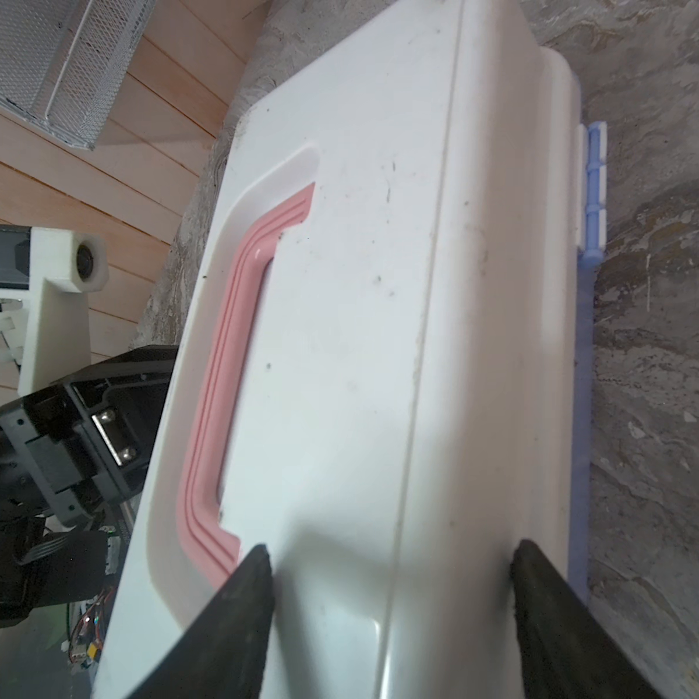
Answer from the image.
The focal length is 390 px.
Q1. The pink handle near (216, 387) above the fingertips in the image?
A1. yes

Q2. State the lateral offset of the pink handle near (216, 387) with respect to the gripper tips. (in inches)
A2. left: 2.5 in

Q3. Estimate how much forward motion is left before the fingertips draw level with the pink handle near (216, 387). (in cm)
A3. 6.5 cm

